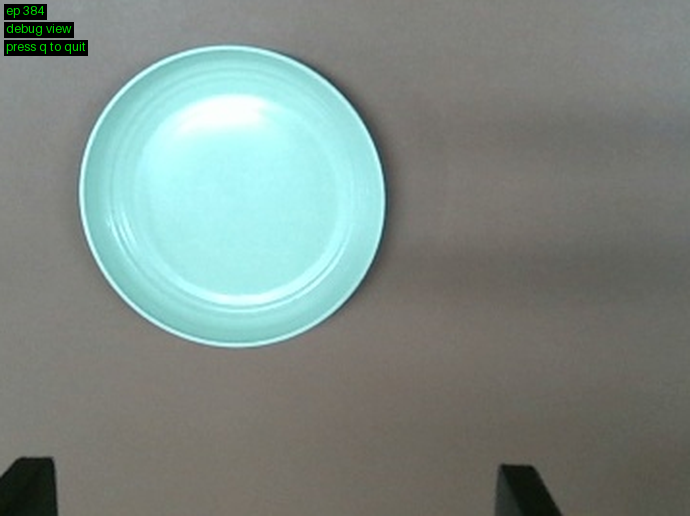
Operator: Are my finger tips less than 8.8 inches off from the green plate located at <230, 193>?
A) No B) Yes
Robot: A) No
